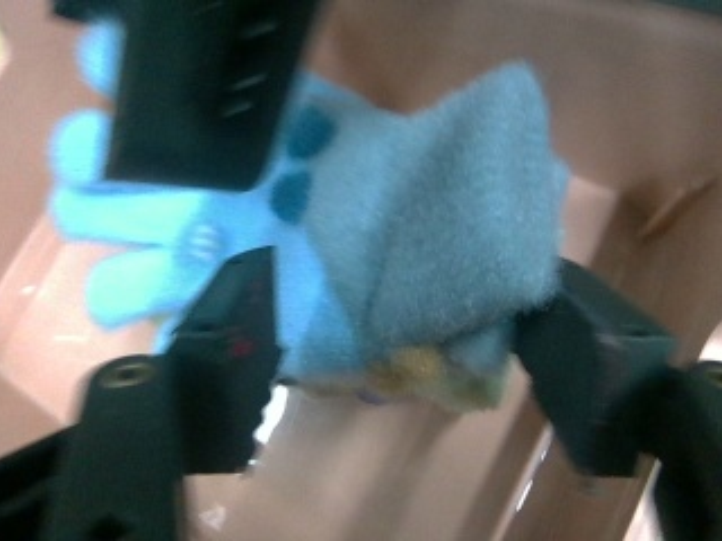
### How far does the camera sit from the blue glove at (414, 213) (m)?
0.106 metres

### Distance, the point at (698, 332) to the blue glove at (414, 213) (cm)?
7.2 centimetres

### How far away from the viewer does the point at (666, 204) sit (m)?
0.152 metres

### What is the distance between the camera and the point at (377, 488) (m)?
0.163 metres

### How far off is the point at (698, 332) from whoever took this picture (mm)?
114 millimetres

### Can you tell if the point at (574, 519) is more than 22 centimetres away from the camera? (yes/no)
No

